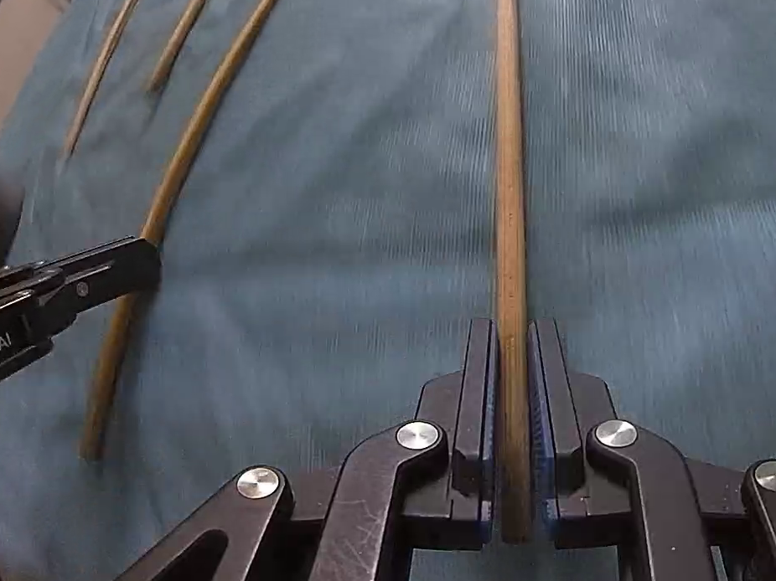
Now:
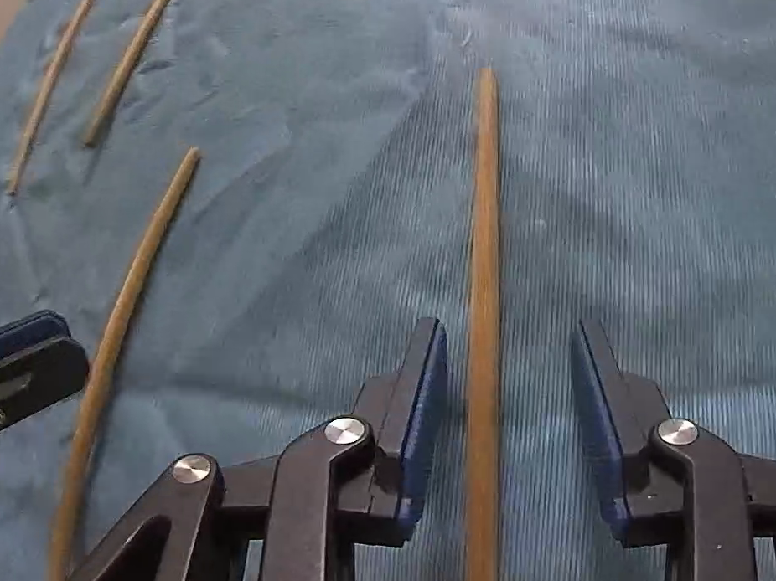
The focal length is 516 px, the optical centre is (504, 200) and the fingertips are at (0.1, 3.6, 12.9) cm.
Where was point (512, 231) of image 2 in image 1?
[540, 91]
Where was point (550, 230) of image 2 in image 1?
[573, 87]
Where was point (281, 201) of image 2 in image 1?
[334, 102]
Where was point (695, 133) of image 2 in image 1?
[694, 14]
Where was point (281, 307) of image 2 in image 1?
[336, 181]
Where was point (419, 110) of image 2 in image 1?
[456, 18]
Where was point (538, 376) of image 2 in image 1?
[570, 196]
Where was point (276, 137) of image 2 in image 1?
[328, 56]
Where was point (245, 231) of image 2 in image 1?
[301, 131]
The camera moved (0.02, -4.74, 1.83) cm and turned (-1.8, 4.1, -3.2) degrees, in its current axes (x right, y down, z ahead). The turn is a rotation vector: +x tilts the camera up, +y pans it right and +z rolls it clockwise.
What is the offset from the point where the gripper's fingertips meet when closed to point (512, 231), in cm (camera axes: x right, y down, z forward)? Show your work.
Same point in image 1: (540, 91)
Lens distortion: small
Without the rotation = (540, 91) rotated by (1.8, -4.1, 3.2) degrees = (510, 75)
Shift in y = 75 - 231 = -156 px
Pixels from centre = 75 - 200 = -125 px
Depth = (focal length · move down - pixels from centre · move ahead) / shift = (516 · (-4.74) - (-125) · 1.83) / (-156) = (-2445.84 - (-228.75)) / (-156) = -2217.09 / (-156) = 14.2 cm
Right of the camera = (x - centre x) · depth / focal length = (512 - 504) · 14.2 / 516 = 0.2 cm
Down from the camera = (y - centre y) · depth / focal length = (231 - 200) · 14.2 / 516 = 0.9 cm
Offset = (right, down, depth) - fingertips = (0.2, 0.9, 14.2) - (0.1, 3.6, 12.9) = (0.1, -2.7, 1.3) cm
Between the fingers? no
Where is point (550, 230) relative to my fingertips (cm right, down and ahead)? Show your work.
Same point in image 1: (573, 87)
Lens distortion: small
Without the rotation = (573, 87) rotated by (1.8, -4.1, 3.2) degrees = (543, 74)
Shift in y = 74 - 230 = -156 px
Pixels from centre = 74 - 200 = -126 px
Depth = (focal length · move down - pixels from centre · move ahead) / shift = (516 · (-4.74) - (-126) · 1.83) / (-156) = (-2445.84 - (-230.58)) / (-156) = -2215.26 / (-156) = 14.2 cm
Right of the camera = (x - centre x) · depth / focal length = (550 - 504) · 14.2 / 516 = 1.3 cm
Down from the camera = (y - centre y) · depth / focal length = (230 - 200) · 14.2 / 516 = 0.8 cm
Offset = (right, down, depth) - fingertips = (1.3, 0.8, 14.2) - (0.1, 3.6, 12.9) = (1.2, -2.8, 1.3) cm
Between the fingers? no
